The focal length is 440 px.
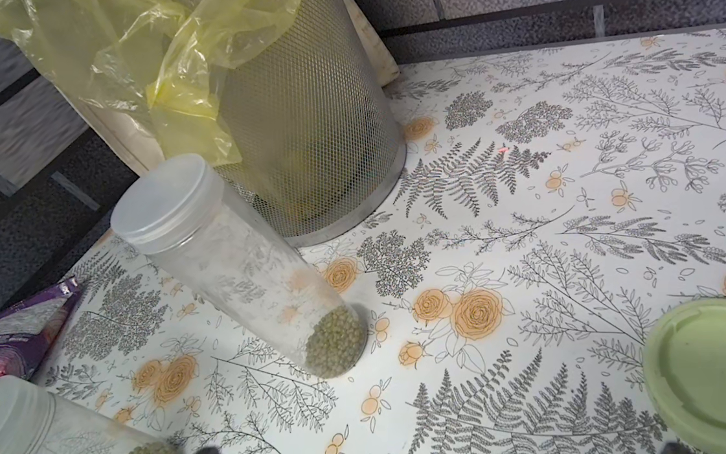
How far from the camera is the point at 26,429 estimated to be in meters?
0.291

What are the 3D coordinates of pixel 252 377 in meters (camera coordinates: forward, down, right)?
(0.391, 0.119, -0.089)

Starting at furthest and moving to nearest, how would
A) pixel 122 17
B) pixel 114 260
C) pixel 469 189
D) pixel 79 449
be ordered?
pixel 114 260 → pixel 469 189 → pixel 79 449 → pixel 122 17

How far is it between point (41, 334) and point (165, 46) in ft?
1.403

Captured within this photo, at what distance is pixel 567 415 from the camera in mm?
246

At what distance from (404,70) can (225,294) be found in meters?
0.442

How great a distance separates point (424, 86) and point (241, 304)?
38.5cm

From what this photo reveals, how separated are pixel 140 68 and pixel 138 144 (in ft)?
1.083

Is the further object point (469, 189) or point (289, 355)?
point (469, 189)

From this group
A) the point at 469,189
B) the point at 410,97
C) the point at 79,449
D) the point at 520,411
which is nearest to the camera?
the point at 520,411

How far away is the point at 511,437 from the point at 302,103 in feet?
0.917

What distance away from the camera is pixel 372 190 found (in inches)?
17.57

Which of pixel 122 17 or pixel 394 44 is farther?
pixel 394 44

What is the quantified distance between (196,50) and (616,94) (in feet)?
1.170

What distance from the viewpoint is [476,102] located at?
484mm

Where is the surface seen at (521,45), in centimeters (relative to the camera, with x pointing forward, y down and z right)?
(54.6, -22.5, 21.3)

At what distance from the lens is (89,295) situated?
618mm

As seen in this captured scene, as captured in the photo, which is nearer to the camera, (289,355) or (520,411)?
(520,411)

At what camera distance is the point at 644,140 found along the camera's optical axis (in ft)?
1.099

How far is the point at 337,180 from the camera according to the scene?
435 millimetres

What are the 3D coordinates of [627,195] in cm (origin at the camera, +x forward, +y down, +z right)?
(31.2, -2.3, 20.9)

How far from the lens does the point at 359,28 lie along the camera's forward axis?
545 mm

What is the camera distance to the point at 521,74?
47.6 centimetres
